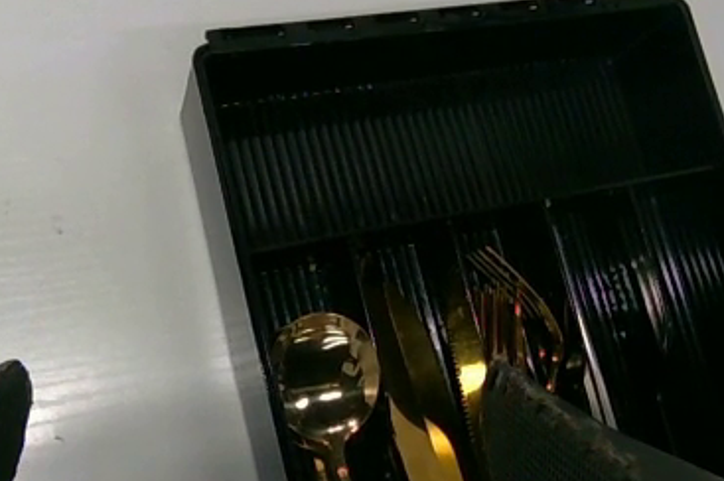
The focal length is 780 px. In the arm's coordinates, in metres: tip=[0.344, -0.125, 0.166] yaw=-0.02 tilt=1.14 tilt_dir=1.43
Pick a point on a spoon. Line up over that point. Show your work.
Spoon: pixel (324, 355)
Where the gripper would land: (168, 426)
Offset right in the image ≈ 0.048 m
Offset up in the image ≈ 0.022 m
Image right, in the arm's axes = (cos(yaw), sin(yaw)) = (cos(-0.02), sin(-0.02)) = (1.000, -0.020)
Image up, in the arm's axes = (-sin(yaw), cos(yaw)) = (0.020, 1.000)
Move = offset right × image right + offset up × image up = 0.048 × (1.000, -0.020) + 0.022 × (0.020, 1.000) = (0.048, 0.021) m
Target = tip + move = (0.344, -0.125) + (0.048, 0.021) = (0.392, -0.104) m
Distance to move = √(0.048² + 0.021²) = 0.052 m
Lined up to begin with (within 0.02 m)? 0.052 ≥ 0.02, so no
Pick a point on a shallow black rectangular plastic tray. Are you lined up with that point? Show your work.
Shallow black rectangular plastic tray: pixel (551, 133)
Where the gripper would land: (168, 426)
Offset right in the image ≈ 0.165 m
Offset up in the image ≈ 0.134 m
Image right, in the arm's axes = (cos(yaw), sin(yaw)) = (cos(-0.02), sin(-0.02)) = (1.000, -0.020)
Image up, in the arm's axes = (-sin(yaw), cos(yaw)) = (0.020, 1.000)
Move = offset right × image right + offset up × image up = 0.165 × (1.000, -0.020) + 0.134 × (0.020, 1.000) = (0.168, 0.131) m
Target = tip + move = (0.344, -0.125) + (0.168, 0.131) = (0.512, 0.006) m
Distance to move = √(0.168² + 0.131²) = 0.213 m
Lined up (within 0.02 m)? 0.213 ≥ 0.02, so no
